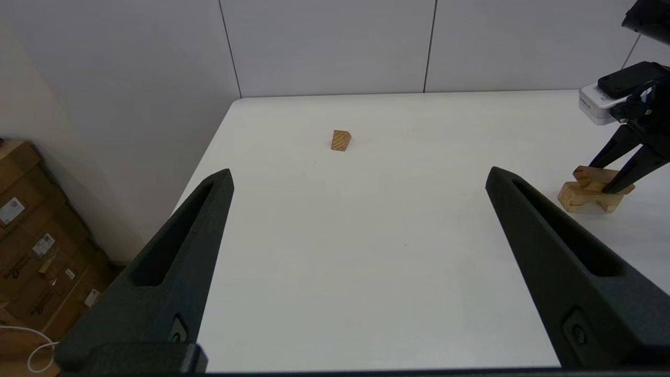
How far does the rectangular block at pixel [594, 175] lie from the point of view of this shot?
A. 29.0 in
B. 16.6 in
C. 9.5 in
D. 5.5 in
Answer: B. 16.6 in
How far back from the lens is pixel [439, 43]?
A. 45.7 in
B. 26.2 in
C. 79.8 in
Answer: B. 26.2 in
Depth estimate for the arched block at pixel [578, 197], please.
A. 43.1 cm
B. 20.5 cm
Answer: A. 43.1 cm
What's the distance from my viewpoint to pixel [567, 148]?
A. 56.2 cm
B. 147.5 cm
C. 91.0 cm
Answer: A. 56.2 cm
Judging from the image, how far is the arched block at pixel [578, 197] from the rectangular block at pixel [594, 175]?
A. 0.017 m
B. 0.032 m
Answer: B. 0.032 m
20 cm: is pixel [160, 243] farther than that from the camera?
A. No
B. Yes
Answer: A. No
